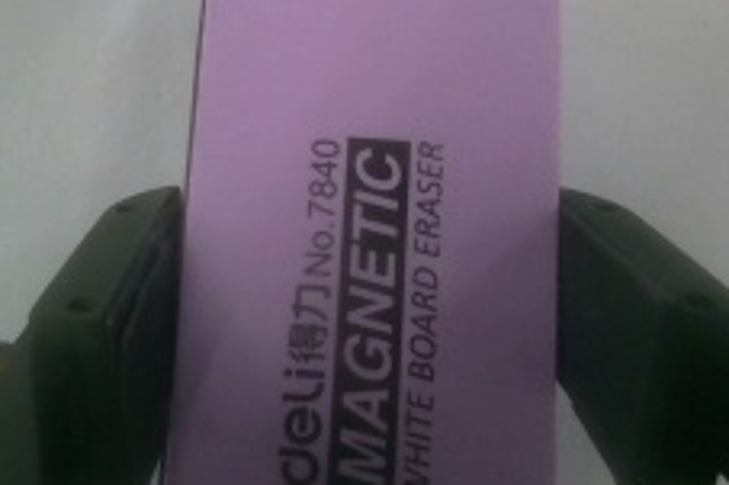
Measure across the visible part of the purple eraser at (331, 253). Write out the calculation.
Physical span: about 4.3 cm
Edge pixels: (184, 249), (553, 260)
Span in the image = sqrt((553 - 184)^2 + (260 - 249)^2) = 369 px
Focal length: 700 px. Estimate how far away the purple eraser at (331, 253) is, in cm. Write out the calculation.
Distance = focal length * physical span / span in the image = 700 * 4.3 / 369 = 8.2 cm
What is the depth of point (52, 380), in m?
0.07
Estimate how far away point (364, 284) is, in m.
0.08
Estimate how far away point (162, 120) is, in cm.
12.2
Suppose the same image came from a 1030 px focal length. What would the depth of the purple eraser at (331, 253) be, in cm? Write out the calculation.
Distance = focal length * physical span / span in the image = 1030 * 4.3 / 369 = 12.0 cm
